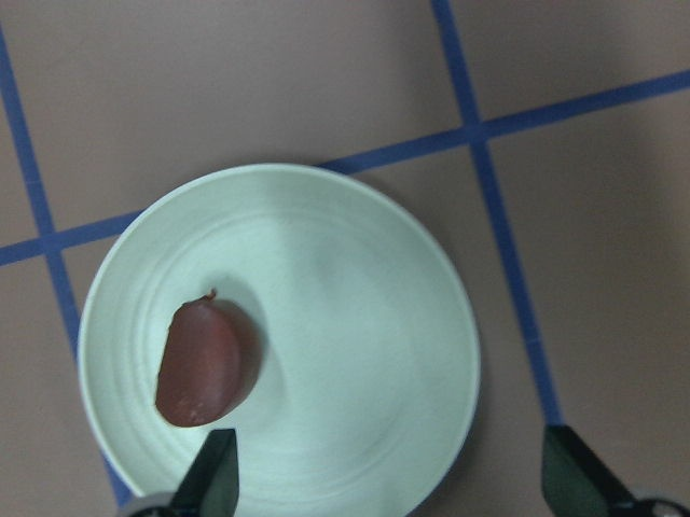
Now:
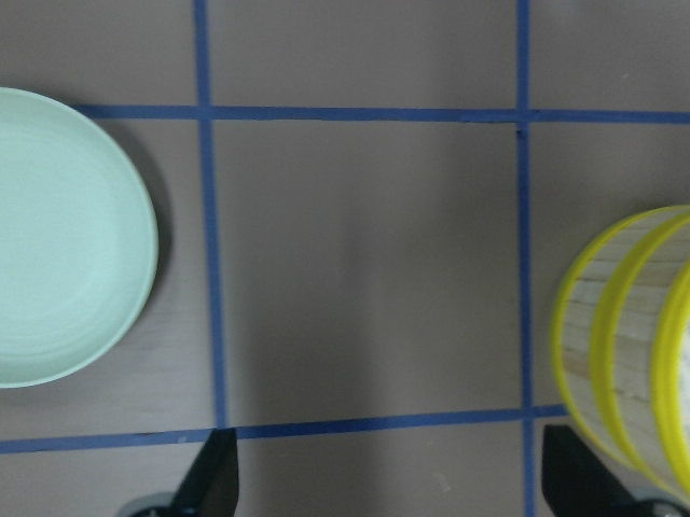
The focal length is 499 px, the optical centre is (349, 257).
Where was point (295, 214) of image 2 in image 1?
[624, 239]
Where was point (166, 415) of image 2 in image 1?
out of view
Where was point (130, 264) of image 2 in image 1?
[429, 357]
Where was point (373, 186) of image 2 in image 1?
out of view
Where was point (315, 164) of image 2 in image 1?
[636, 162]
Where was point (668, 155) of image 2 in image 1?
out of view
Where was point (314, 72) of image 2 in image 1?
[607, 37]
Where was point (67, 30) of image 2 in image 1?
[276, 71]
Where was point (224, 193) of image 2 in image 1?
[523, 233]
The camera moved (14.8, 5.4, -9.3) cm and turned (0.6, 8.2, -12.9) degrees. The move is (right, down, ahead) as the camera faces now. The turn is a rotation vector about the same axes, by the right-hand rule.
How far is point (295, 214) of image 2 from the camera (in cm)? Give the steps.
In image 1: (624, 239)
Lens distortion: small
Without the rotation = (624, 239) rotated by (-0.6, -8.2, 12.9) degrees = (534, 295)
Shift in x = 534 - 295 = 239 px
Pixels from centre = 534 - 349 = 185 px
Depth = (focal length * move right - pixels from centre * move ahead) / shift = (499 * 14.8 - 185 * (-9.3)) / 239 = (7385.2 - (-1720.5)) / 239 = 9105.7 / 239 = 38.1 cm
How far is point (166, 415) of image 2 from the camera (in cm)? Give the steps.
In image 1: out of view, so can't triangulate
Estimated depth ≈ 37.3 cm
